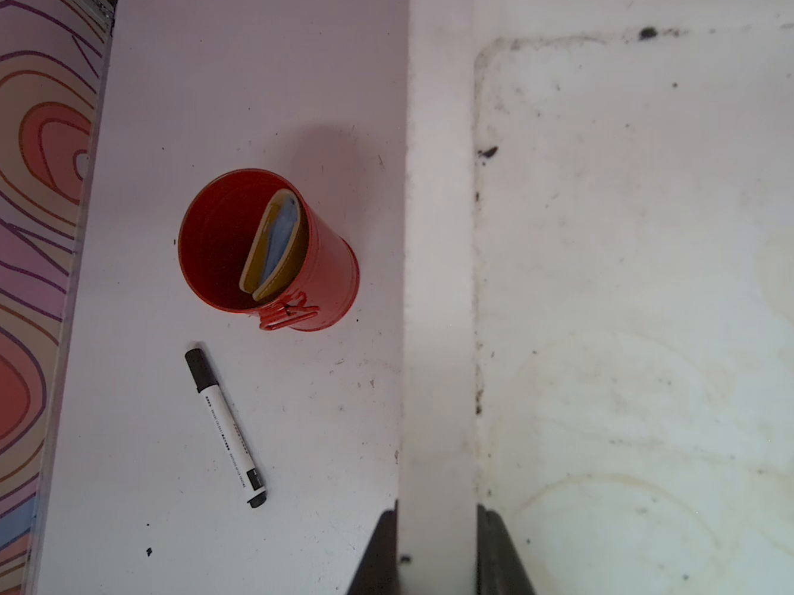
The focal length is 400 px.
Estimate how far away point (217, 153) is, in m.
0.41
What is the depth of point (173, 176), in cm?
41.3
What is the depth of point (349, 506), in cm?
34.3
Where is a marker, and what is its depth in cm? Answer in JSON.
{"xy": [228, 432], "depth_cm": 35.6}
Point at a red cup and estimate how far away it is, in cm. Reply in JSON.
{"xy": [225, 212], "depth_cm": 29.1}
